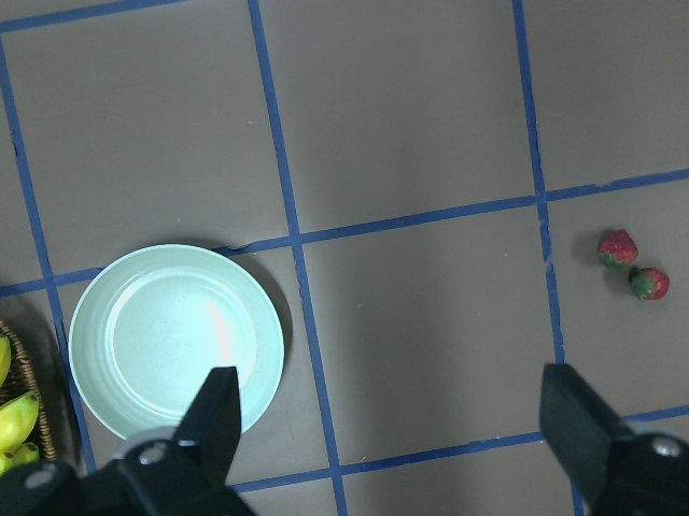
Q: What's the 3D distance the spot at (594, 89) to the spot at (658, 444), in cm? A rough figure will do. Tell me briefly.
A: From the spot at (594, 89) to the spot at (658, 444) it is 44cm.
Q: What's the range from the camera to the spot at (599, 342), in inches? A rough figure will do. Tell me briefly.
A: The spot at (599, 342) lies at roughly 19in from the camera.
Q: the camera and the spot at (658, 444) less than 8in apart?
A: Yes.
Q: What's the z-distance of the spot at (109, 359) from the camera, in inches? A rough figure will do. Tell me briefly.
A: The spot at (109, 359) appears at a camera distance of 18in.
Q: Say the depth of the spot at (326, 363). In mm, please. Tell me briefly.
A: The distance between the lens and the spot at (326, 363) is 479mm.
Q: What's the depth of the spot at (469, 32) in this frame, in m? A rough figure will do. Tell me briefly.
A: From the lens, the spot at (469, 32) is about 0.45m away.
